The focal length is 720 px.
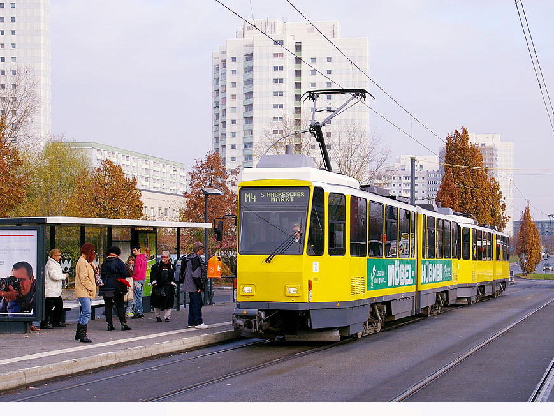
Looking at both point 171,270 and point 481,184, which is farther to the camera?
point 481,184

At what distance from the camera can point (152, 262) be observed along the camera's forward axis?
19.4 metres

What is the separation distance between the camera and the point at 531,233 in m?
78.3

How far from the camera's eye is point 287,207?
1320 centimetres

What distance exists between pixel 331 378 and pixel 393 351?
3.43m

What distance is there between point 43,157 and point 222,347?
125 ft

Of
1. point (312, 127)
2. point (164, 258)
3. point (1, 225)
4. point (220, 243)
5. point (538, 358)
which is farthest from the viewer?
point (220, 243)

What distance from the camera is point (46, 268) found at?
49.8ft

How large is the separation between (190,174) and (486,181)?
874 inches

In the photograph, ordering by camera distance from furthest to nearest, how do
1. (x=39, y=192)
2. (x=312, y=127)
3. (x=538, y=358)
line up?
1. (x=39, y=192)
2. (x=312, y=127)
3. (x=538, y=358)

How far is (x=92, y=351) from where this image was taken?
11.5 metres

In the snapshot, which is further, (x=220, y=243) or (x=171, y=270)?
(x=220, y=243)

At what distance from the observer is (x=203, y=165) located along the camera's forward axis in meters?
42.9

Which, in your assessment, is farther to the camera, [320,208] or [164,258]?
[164,258]

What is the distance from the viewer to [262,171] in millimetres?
13627

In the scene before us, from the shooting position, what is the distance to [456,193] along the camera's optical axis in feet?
166

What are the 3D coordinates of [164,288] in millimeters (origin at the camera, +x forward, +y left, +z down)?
(16937, 2620, 1883)

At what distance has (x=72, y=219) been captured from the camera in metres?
15.0

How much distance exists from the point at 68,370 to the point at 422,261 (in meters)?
11.9

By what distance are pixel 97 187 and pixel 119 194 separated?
141 centimetres

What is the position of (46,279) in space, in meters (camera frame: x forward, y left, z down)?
(15.24, 4.84, 1.49)

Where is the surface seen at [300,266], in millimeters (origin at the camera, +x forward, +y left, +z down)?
(12990, -423, 1046)

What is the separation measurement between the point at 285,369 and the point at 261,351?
2.42 meters
